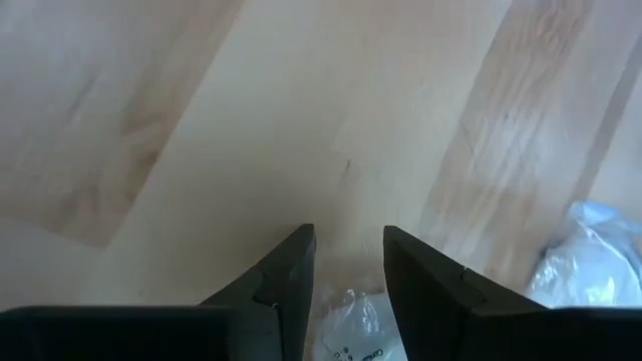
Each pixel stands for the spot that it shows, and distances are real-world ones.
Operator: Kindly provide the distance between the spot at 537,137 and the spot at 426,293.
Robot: 3.5 inches
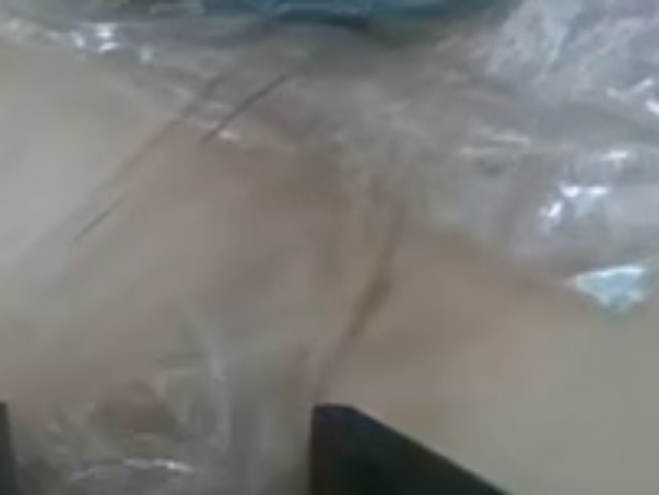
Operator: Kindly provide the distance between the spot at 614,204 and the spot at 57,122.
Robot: 2.4 inches
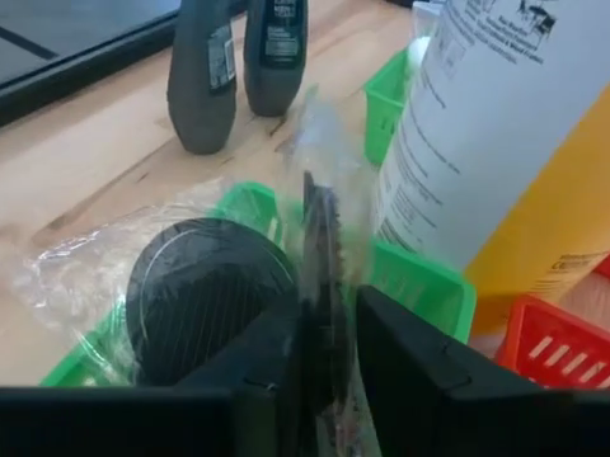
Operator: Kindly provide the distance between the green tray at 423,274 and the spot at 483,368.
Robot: 4.4 inches
